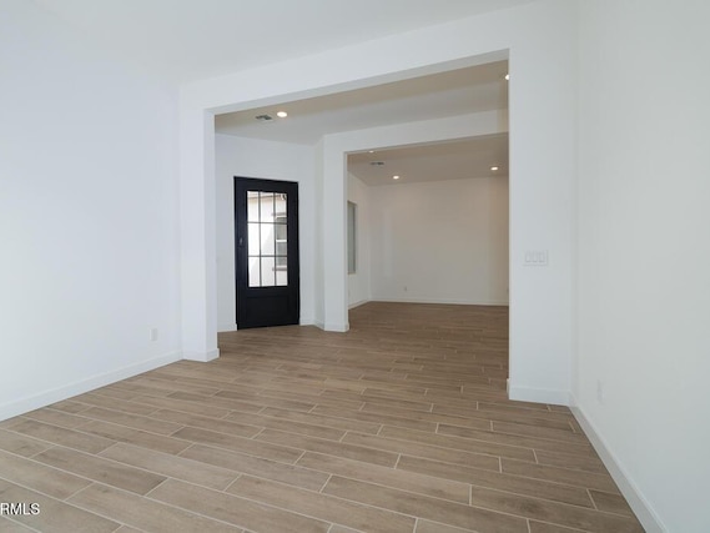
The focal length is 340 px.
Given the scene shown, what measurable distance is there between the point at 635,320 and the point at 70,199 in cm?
376

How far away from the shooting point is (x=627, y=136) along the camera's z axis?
1629 mm

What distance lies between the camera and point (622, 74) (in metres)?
1.70

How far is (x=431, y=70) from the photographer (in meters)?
2.82

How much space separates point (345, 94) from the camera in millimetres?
3791

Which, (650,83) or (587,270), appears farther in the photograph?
(587,270)

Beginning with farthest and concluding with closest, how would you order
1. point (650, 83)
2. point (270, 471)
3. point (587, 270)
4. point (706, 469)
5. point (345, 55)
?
point (345, 55)
point (587, 270)
point (270, 471)
point (650, 83)
point (706, 469)

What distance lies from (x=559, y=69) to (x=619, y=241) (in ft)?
5.03

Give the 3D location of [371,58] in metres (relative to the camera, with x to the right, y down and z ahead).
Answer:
(0.13, -1.76, 2.90)

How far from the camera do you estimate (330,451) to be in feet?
6.38

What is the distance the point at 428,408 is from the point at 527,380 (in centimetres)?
80

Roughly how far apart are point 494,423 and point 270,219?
4326mm

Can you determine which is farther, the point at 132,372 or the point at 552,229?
the point at 132,372

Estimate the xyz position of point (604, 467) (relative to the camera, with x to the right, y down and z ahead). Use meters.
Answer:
(1.28, 1.03, 1.80)

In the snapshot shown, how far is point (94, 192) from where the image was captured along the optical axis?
9.38 ft

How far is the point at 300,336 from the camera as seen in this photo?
16.0ft

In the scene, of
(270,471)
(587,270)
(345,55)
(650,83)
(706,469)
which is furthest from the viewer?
(345,55)

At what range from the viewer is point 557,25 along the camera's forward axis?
2.51 m

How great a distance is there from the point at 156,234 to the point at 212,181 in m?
0.81

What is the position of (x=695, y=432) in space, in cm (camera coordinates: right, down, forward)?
(107, 52, 111)

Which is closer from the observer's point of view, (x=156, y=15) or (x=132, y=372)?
(x=156, y=15)

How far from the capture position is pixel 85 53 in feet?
9.18

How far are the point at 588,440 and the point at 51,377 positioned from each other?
3757 millimetres
